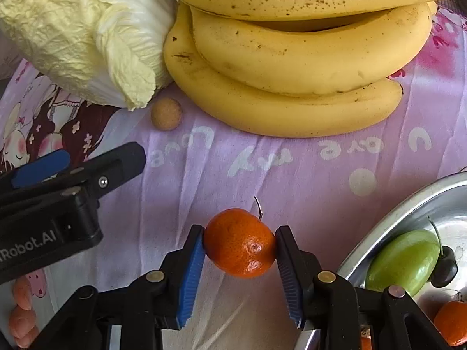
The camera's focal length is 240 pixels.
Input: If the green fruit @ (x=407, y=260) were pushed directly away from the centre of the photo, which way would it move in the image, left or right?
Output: right
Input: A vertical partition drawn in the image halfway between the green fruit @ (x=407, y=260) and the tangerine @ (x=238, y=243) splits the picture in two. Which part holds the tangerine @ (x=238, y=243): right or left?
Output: left
